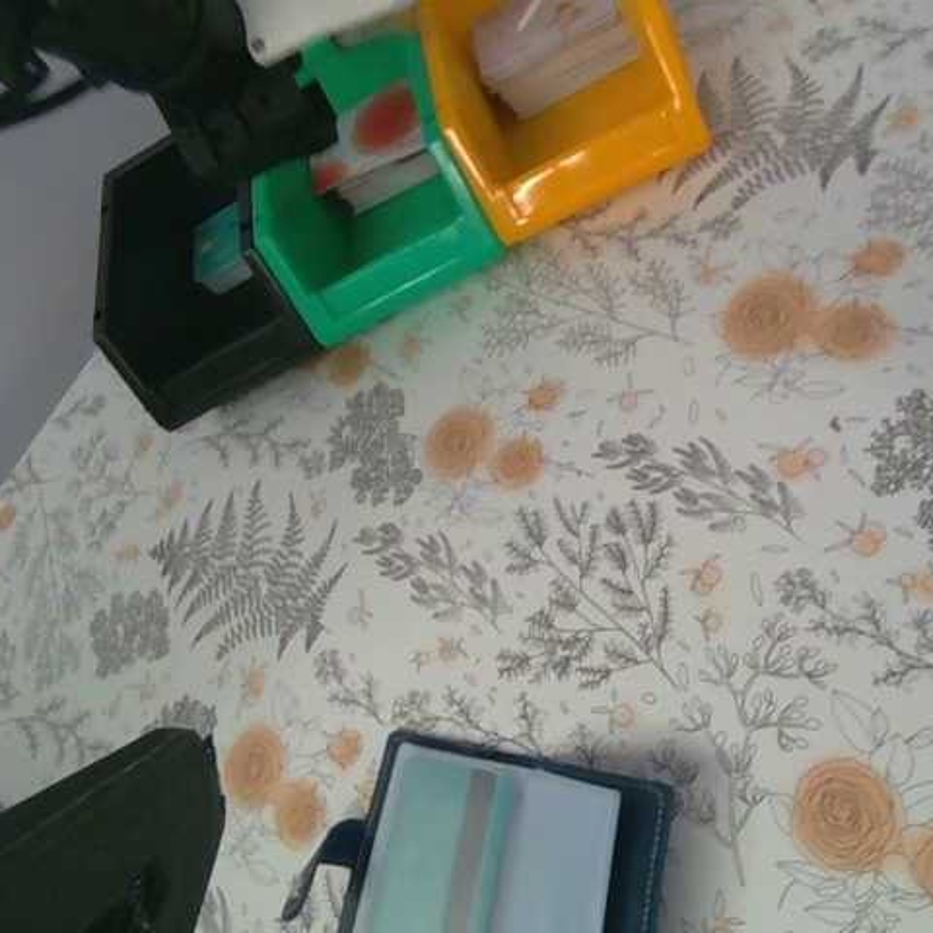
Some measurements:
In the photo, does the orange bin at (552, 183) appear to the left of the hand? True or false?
True
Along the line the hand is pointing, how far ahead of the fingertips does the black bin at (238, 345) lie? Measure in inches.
15 inches
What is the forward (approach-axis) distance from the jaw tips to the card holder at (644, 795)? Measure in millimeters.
153 millimeters
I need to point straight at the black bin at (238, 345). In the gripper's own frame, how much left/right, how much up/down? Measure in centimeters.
Left by 22 centimeters, down by 7 centimeters
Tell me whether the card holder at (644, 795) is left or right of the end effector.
Right
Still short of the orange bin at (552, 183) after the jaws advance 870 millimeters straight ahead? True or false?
False
